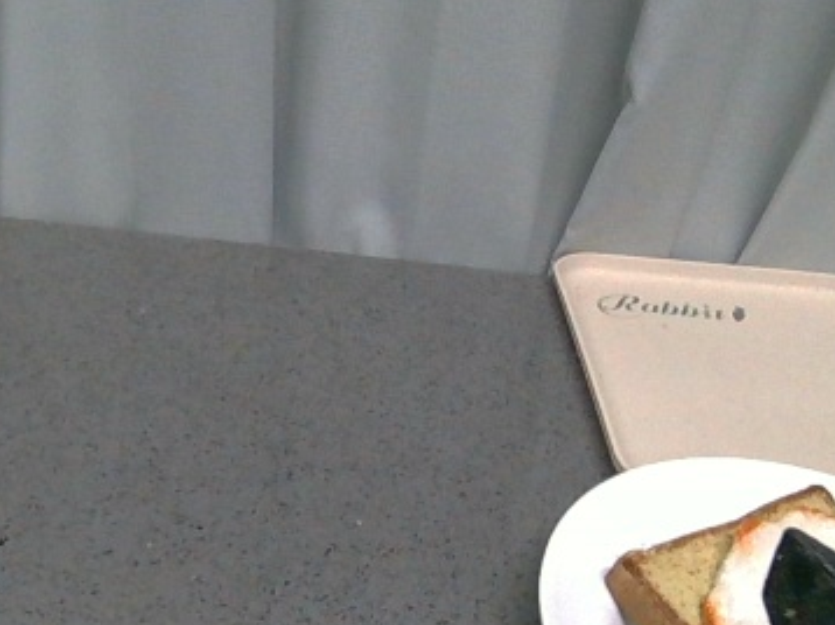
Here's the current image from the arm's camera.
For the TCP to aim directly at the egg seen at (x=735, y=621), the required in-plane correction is 6.4 inches to the right and 7.2 inches down.
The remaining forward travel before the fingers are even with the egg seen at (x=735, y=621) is 7.1 inches.
